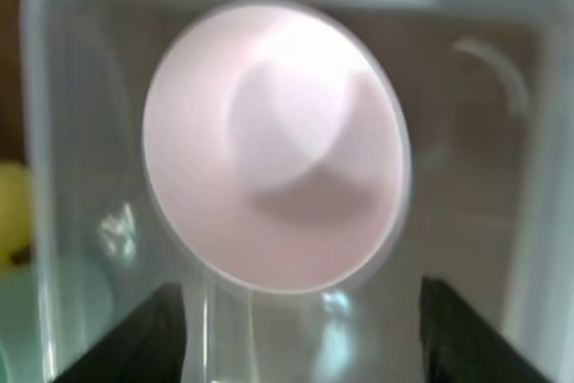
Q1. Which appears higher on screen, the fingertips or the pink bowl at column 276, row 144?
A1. The pink bowl at column 276, row 144

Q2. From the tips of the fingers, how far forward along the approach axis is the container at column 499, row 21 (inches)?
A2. 5.1 inches

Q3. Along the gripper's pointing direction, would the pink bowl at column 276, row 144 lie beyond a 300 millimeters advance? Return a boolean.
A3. False

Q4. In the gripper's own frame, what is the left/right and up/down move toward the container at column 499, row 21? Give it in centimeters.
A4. 8.4 centimeters to the right, then 2.7 centimeters up

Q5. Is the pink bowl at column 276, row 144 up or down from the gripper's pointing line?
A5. Down

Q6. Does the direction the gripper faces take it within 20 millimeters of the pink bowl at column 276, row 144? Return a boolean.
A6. False

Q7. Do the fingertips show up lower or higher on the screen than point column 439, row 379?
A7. Higher

